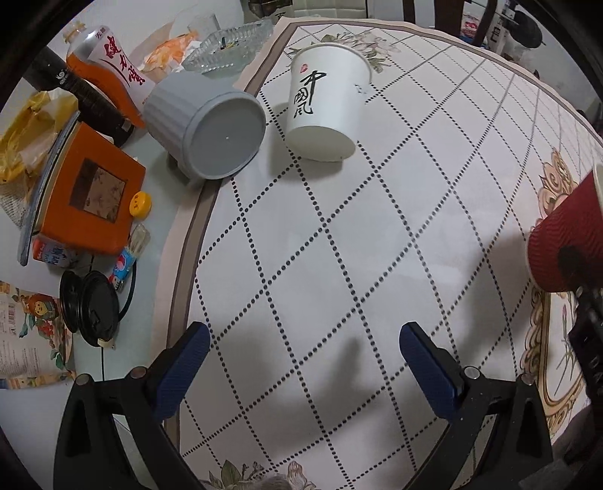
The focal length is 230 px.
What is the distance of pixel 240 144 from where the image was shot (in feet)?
0.558

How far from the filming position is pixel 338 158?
0.566ft

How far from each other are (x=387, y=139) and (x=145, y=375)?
0.755 feet

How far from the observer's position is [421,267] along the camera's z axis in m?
0.154

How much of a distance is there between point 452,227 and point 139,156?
0.373 meters

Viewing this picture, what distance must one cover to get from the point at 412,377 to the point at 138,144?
42.3 cm

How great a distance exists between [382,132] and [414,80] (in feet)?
0.360

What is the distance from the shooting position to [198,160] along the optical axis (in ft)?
0.489

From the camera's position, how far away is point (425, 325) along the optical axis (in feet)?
0.476

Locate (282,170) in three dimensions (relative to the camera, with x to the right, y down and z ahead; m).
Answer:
(-0.017, -0.072, 0.187)

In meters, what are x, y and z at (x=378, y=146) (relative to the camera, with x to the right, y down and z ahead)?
(0.066, -0.095, 0.178)

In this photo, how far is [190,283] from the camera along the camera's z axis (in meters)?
0.181

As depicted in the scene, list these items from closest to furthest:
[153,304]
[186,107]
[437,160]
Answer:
1. [186,107]
2. [437,160]
3. [153,304]

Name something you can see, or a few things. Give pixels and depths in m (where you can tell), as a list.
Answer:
- black lid (91, 309)
- grey ribbed cup (211, 132): 0.139 m
- orange box (87, 196)
- glass ashtray (226, 49)

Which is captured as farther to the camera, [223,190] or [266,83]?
[266,83]

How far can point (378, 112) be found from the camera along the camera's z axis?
0.609 feet

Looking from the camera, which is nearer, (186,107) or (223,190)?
(186,107)

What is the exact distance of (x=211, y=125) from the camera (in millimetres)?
135
